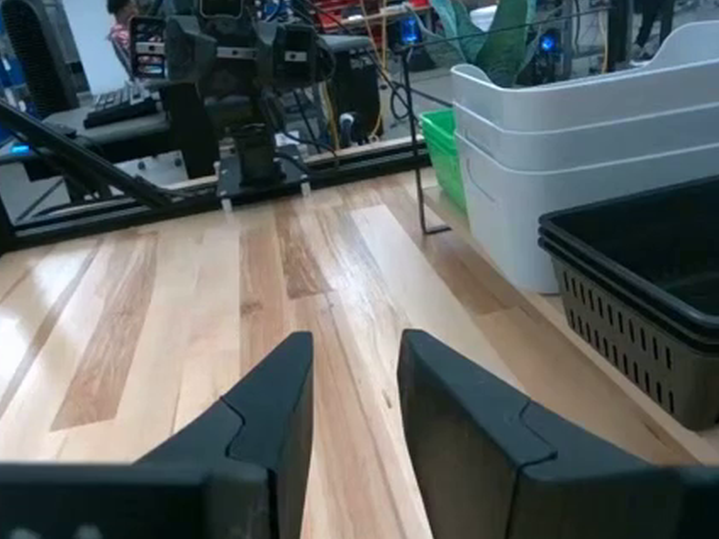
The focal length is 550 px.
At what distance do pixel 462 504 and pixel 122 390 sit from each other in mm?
342

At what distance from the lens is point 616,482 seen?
4.4cm

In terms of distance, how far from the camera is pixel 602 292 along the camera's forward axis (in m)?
0.331

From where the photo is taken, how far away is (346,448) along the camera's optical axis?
30.0 centimetres

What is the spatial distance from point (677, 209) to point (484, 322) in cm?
15.1

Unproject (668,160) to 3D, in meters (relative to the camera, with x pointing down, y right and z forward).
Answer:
(-0.074, 0.208, 0.392)

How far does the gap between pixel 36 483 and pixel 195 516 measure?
0.010 m

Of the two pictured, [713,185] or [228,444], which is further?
[713,185]

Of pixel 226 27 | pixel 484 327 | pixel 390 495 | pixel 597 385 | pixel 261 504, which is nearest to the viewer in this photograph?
pixel 261 504

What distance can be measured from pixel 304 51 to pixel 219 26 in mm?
103

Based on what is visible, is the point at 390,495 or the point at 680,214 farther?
the point at 680,214

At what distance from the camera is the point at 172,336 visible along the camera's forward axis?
1.365 feet

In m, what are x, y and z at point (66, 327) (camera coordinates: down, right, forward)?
(0.051, -0.253, 0.453)

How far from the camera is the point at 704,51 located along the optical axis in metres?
0.505

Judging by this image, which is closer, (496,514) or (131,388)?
(496,514)

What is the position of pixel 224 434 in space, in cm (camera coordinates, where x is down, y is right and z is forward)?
(2.0, -1.6, 6.4)

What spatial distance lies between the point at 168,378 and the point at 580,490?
0.358 m

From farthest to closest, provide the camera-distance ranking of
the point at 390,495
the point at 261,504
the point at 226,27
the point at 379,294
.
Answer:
1. the point at 226,27
2. the point at 379,294
3. the point at 390,495
4. the point at 261,504

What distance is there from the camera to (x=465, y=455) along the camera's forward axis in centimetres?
7.4

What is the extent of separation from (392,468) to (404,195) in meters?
0.396

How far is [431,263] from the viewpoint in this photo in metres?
0.475

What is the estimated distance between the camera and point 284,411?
0.072 metres

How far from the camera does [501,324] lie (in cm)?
38.7
